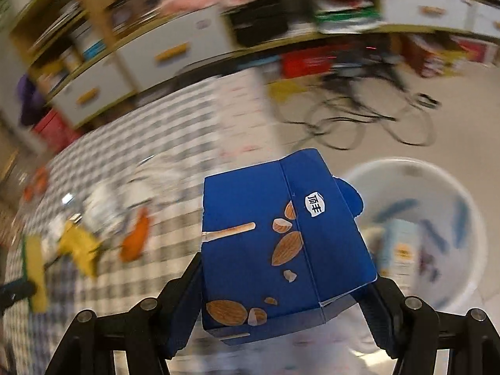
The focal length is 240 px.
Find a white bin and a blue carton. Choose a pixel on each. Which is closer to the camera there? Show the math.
White bin: pixel (409, 189), depth ≈ 28.3 cm
Blue carton: pixel (285, 253), depth ≈ 10.1 cm
Comparison: 10.1 < 28.3
Answer: blue carton
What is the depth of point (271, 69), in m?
0.827
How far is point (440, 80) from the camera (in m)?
0.769
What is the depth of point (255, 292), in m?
0.092
